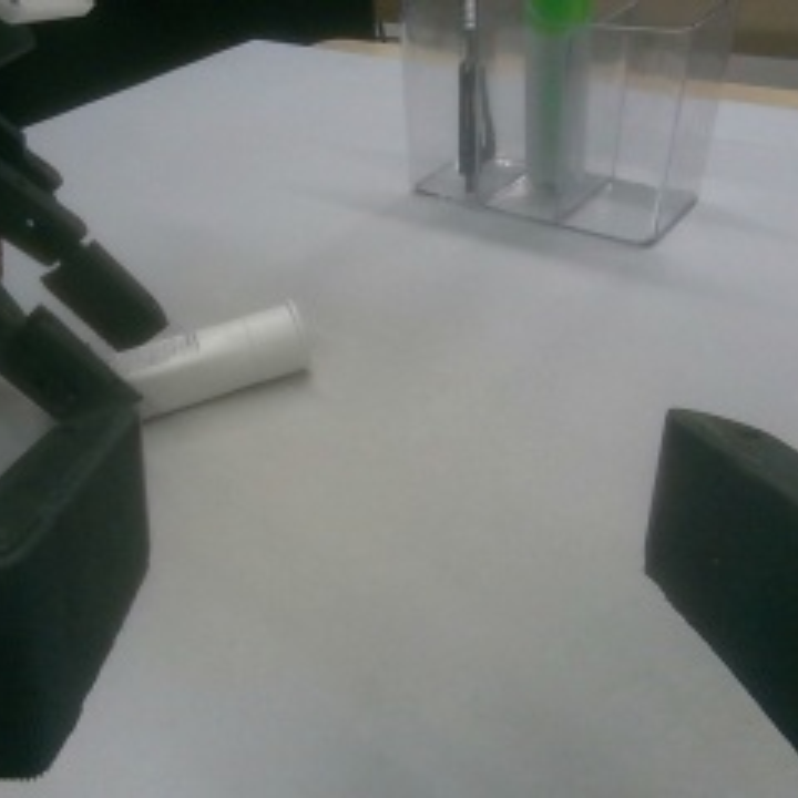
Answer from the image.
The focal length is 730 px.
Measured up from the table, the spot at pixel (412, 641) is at 0.0cm.
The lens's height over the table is 16.2cm.
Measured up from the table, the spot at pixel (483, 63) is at 6.8cm.
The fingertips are 8.5cm off the table.
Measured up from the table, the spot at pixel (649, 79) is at 6.8cm.
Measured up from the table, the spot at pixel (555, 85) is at 6.3cm.
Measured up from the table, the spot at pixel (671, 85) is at 6.7cm.
